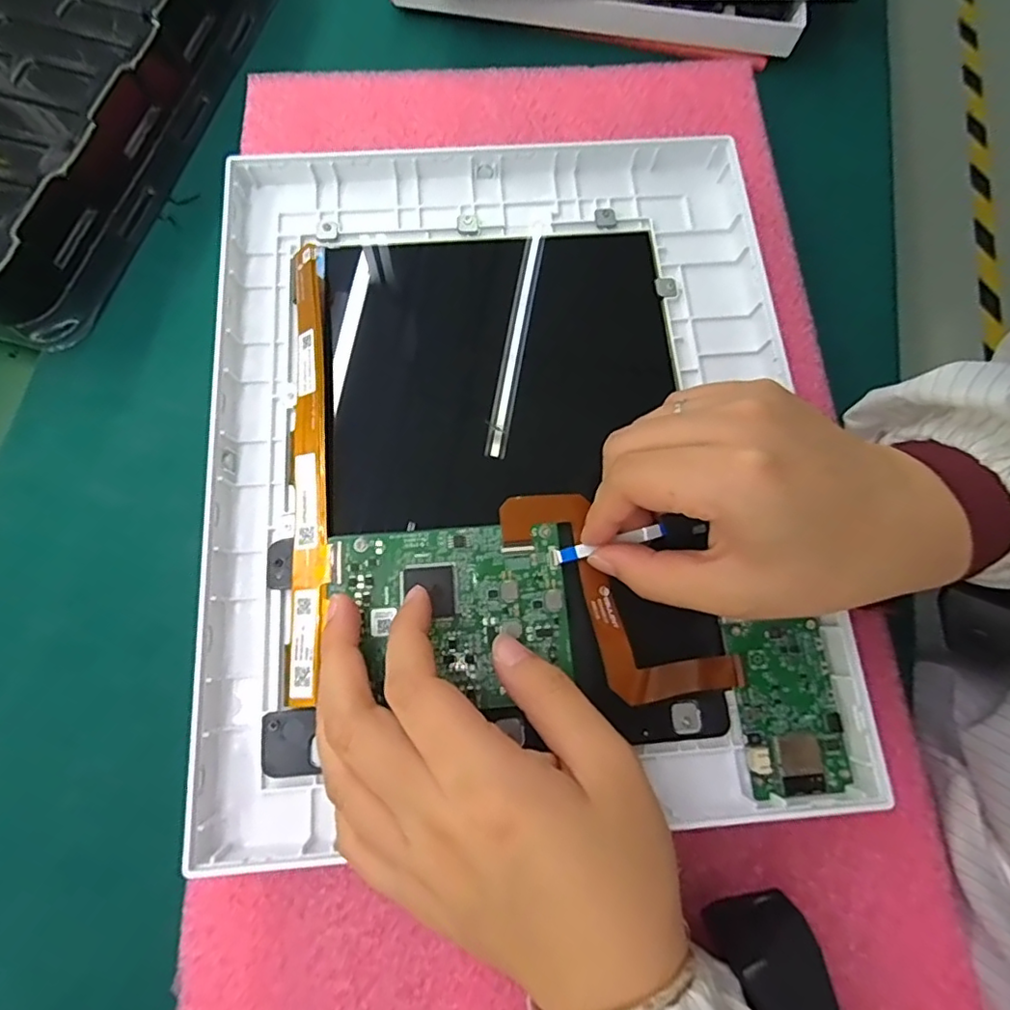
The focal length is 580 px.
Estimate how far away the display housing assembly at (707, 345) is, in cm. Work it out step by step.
Opposite edges: (338, 147), (338, 861)
Real span ≈ 31.8 cm
Span in pixels = 861 − 147 = 714 px
Depth = focal length × real span ÷ span in pixels = 580 × 31.8 ÷ 714 = 25.8 cm
